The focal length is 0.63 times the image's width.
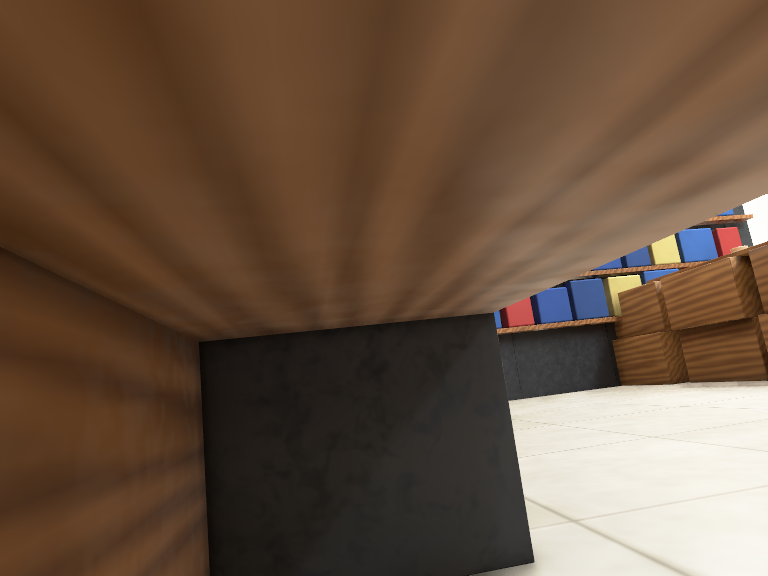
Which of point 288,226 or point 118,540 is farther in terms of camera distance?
point 118,540

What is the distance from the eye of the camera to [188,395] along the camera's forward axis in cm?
55.0

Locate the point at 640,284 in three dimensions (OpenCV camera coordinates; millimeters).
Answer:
(2174, -30, 4183)

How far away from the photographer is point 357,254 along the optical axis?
30.6 cm

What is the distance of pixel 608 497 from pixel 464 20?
974 millimetres

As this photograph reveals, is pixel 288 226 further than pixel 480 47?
Yes

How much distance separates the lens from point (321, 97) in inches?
5.45

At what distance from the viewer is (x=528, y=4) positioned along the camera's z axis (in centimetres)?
11.2

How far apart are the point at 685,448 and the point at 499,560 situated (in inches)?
34.19

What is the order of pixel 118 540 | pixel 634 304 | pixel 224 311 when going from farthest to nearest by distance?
pixel 634 304 → pixel 224 311 → pixel 118 540

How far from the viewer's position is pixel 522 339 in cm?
405.9

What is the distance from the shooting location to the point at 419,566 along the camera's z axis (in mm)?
614

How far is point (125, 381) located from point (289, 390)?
28.8 centimetres

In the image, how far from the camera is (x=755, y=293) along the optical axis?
3016 millimetres

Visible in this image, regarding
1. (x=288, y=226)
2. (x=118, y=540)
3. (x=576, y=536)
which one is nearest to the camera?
(x=288, y=226)

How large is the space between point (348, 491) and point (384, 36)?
1.951 ft

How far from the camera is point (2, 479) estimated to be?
20.9 cm

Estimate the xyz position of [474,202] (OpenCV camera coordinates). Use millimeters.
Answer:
(44, -41, 239)

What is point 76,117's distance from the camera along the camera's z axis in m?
0.134

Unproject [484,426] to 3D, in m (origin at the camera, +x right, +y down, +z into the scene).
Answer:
(0.135, 0.186, 0.663)

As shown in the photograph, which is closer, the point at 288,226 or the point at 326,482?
the point at 288,226

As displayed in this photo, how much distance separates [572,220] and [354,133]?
17.6 centimetres

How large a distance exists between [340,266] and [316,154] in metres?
0.163
